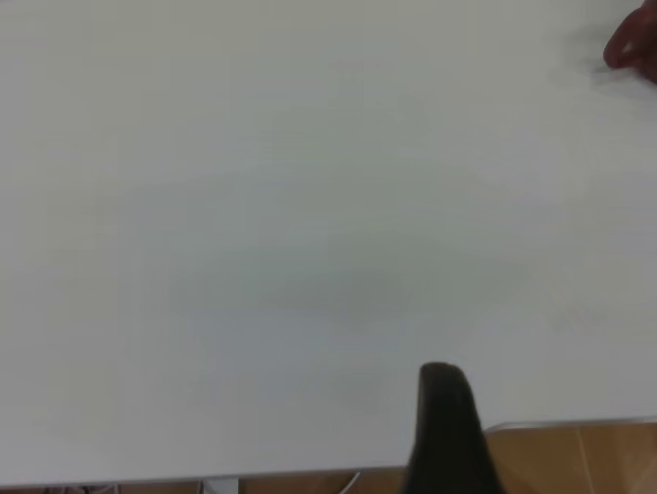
- How much distance separates the camera from the wooden floor seen at (591, 468) in m? Number only.
= 1.351
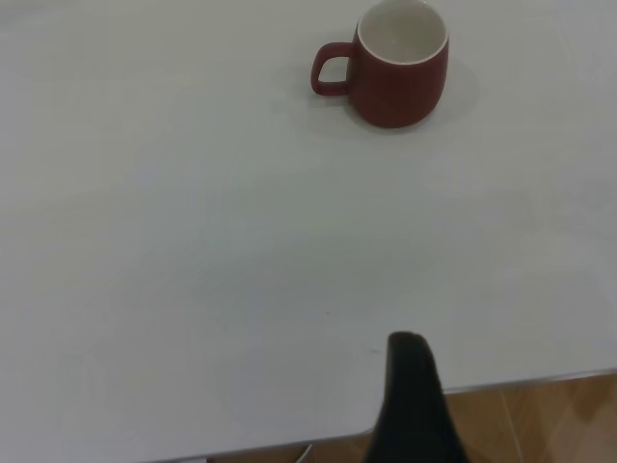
- How much distance separates the camera from the red cup seen at (400, 68) in m? Number only.
= 0.476
